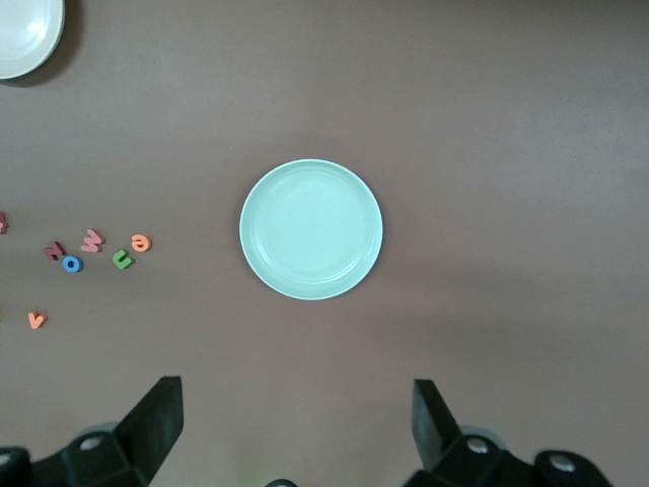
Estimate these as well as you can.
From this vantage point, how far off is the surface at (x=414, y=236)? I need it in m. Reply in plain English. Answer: About 0.568 m from the camera.
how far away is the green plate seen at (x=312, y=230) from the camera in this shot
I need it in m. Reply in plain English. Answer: 0.566 m or so.
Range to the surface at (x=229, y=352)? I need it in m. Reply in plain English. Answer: 0.614 m or so.
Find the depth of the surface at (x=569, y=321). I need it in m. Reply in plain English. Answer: Roughly 0.588 m.
